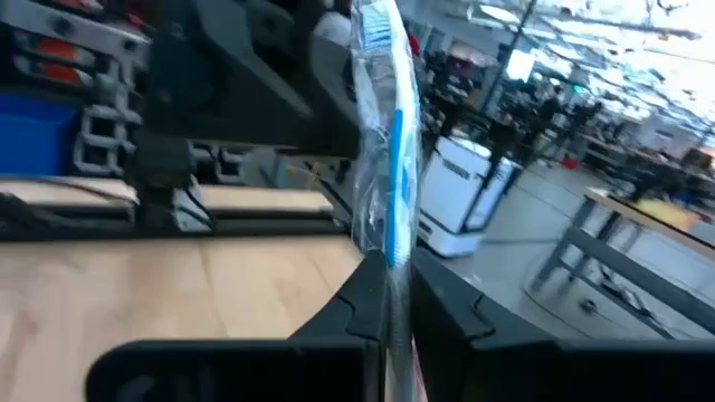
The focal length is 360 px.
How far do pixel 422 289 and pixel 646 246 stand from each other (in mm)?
3587

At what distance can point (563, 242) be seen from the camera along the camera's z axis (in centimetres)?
259.4

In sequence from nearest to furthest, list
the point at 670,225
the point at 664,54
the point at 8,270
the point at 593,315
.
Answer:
the point at 8,270, the point at 670,225, the point at 593,315, the point at 664,54

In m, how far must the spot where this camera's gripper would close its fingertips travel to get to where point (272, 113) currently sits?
0.07

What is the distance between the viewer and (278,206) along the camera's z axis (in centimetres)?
75.2

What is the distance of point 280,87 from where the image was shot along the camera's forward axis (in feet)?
0.41

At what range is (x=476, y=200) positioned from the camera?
8.322 ft

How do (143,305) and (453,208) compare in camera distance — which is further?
(453,208)

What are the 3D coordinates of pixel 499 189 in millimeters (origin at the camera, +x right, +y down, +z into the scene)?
(1034, -97, 2640)

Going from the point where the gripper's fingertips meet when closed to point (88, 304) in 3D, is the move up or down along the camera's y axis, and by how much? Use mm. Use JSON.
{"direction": "down", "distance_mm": 101}

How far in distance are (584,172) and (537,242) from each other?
6.409 ft

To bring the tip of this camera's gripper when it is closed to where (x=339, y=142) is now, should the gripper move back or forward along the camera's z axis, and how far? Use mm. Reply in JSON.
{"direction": "forward", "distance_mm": 23}

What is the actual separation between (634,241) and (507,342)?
11.749ft

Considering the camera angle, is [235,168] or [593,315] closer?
[235,168]

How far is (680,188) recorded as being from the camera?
7.745 ft

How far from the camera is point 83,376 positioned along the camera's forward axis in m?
0.35

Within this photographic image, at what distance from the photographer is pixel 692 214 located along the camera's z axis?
7.059 ft

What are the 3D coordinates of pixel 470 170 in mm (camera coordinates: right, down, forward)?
(774, -223, 2493)

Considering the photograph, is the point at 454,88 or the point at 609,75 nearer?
the point at 454,88

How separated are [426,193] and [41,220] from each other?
2.51 m

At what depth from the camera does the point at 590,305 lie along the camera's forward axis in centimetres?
274.6

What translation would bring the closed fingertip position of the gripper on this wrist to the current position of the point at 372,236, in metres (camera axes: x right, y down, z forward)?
(-0.006, -0.008, 0.003)

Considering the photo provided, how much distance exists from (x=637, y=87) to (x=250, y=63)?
5.68 meters

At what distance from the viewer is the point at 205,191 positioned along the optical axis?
0.71 metres

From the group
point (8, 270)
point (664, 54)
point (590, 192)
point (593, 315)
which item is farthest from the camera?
point (664, 54)

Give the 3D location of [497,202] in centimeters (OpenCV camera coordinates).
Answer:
(106.1, 0.1, 275.3)

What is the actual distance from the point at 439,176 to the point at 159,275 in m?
2.38
